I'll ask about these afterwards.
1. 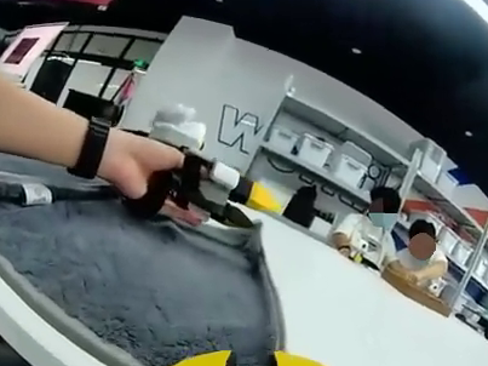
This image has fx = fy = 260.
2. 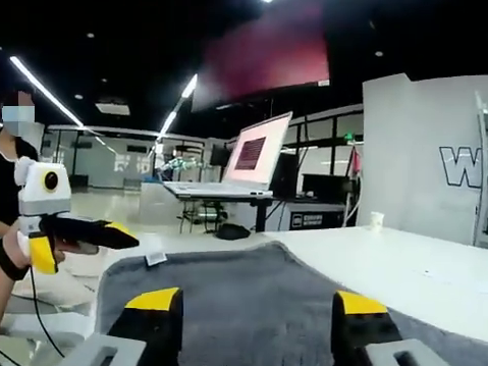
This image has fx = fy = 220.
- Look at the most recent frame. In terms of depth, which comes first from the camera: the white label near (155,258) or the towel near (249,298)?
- Should be the towel.
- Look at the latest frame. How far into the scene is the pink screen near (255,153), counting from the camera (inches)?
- The depth is 27.4 in.
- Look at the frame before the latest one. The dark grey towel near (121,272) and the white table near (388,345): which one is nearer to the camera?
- Closer: the dark grey towel
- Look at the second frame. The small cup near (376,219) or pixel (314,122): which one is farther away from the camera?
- I'd go with pixel (314,122).
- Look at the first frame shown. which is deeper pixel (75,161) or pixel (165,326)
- Looks like pixel (75,161).
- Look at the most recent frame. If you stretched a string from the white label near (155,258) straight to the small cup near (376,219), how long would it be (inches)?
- Around 34.5 in, point to point.
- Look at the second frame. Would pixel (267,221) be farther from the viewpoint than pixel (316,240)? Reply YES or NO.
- YES
